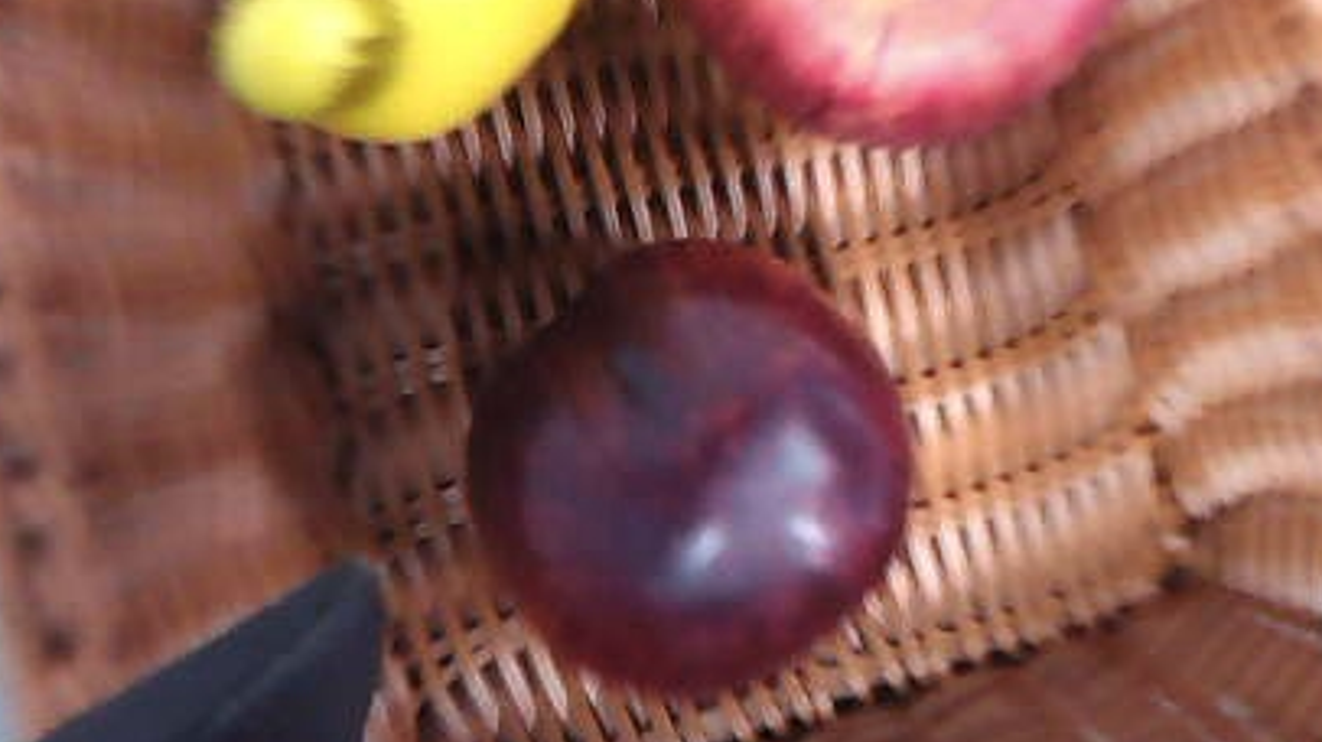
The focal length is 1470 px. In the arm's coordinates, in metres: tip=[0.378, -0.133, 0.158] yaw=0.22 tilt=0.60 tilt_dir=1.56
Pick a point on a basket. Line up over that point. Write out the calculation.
Basket: at (92, 109)
Spot straight below the gripper: (794, 591)
Gap right in the picture ≈ -0.093 m
Gap up in the picture ≈ 0.064 m
Picture right, in the arm's axes = (cos(yaw), sin(yaw)) = (cos(0.22), sin(0.22)) = (0.976, 0.218)
Picture up, in the arm's axes = (-sin(yaw), cos(yaw)) = (-0.218, 0.976)
Move = gap right × picture right + gap up × picture up = -0.093 × (0.976, 0.218) + 0.064 × (-0.218, 0.976) = (-0.105, 0.042) m
Target = tip + move = (0.378, -0.133) + (-0.105, 0.042) = (0.273, -0.091) m
Length of the move = √((-0.105)² + 0.042²) = 0.113 m
Lined up to begin with (within 0.02 m)? 0.113 ≥ 0.02, so no
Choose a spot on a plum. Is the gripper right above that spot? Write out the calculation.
Plum: at (691, 470)
Spot straight below the gripper: (794, 591)
Gap right in the picture ≈ -0.013 m
Gap up in the picture ≈ 0.014 m
Picture right, in the arm's axes = (cos(yaw), sin(yaw)) = (cos(0.22), sin(0.22)) = (0.976, 0.218)
Picture up, in the arm's axes = (-sin(yaw), cos(yaw)) = (-0.218, 0.976)
Move = gap right × picture right + gap up × picture up = -0.013 × (0.976, 0.218) + 0.014 × (-0.218, 0.976) = (-0.016, 0.011) m
Target = tip + move = (0.378, -0.133) + (-0.016, 0.011) = (0.362, -0.122) m
Length of the move = √((-0.016)² + 0.011²) = 0.019 m
Lined up (within 0.02 m)? 0.019 < 0.02, so yes
